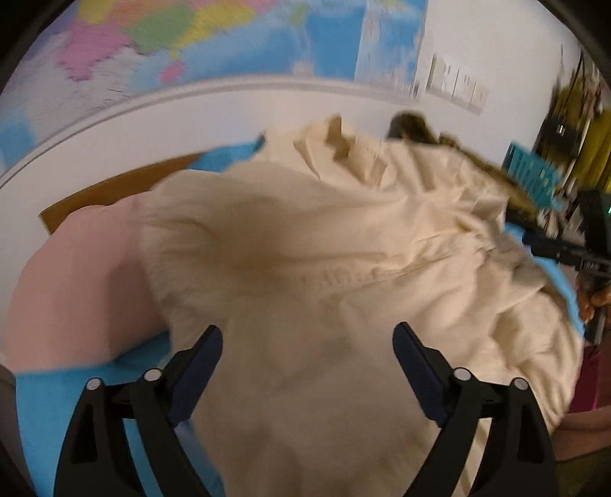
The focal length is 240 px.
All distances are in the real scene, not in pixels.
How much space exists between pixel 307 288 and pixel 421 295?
10.3cm

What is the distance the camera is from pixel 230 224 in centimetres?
18.9

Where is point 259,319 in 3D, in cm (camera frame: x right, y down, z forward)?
(-3.4, 4.2, 16.5)

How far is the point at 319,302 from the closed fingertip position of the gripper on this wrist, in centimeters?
4.9

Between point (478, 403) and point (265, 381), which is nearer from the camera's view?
point (478, 403)

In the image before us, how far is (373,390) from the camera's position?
0.14 meters

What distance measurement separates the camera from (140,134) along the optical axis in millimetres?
246

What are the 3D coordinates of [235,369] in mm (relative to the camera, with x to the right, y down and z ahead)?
(-47, 72, 140)

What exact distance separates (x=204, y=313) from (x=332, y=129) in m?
0.36

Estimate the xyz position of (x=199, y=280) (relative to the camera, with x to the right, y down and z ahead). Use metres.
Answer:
(-0.083, 0.015, 0.172)

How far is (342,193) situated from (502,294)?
21.9cm

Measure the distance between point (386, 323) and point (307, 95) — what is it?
347 millimetres

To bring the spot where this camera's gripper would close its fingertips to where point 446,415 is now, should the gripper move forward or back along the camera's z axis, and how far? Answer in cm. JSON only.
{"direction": "back", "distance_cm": 7.7}

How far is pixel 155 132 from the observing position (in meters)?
0.26

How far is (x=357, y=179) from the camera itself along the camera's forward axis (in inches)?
13.82

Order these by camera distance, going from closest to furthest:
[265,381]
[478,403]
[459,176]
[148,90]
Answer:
1. [478,403]
2. [265,381]
3. [148,90]
4. [459,176]

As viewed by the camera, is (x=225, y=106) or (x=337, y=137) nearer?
(x=225, y=106)

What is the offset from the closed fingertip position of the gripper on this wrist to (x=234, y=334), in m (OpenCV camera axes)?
(-0.050, 0.017, 0.025)

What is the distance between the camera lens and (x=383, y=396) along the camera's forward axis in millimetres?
136

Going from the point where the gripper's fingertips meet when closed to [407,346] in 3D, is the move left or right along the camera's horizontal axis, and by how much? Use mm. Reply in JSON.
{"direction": "right", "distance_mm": 43}

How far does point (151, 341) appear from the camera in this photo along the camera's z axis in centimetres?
17.2

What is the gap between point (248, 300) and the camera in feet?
0.57

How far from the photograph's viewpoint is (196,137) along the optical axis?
29.5 centimetres

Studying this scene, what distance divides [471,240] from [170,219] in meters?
0.33

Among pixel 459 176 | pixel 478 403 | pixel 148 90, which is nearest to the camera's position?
pixel 478 403

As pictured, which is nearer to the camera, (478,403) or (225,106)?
(478,403)

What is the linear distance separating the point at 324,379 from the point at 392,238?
0.518 feet
